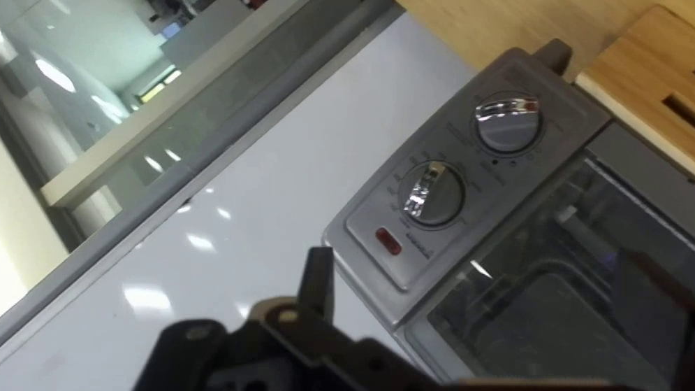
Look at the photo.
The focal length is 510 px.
Tell me how far into the scene pixel [606, 211] sits, measured from the camera.
~0.341 m

Pixel [35, 25] or pixel [216, 379], which one's closer?
pixel [216, 379]

Give me the depth of pixel [122, 317].
~0.628 m

Measure pixel [122, 317] to pixel [432, 172], straight line.
~0.473 m

Roughly how much farther back than pixel [334, 358] is pixel [432, 172]?
~0.226 m

please estimate depth for pixel [379, 233]
~0.330 m

So how far is pixel [334, 358] from pixel [606, 211]?
~0.307 m

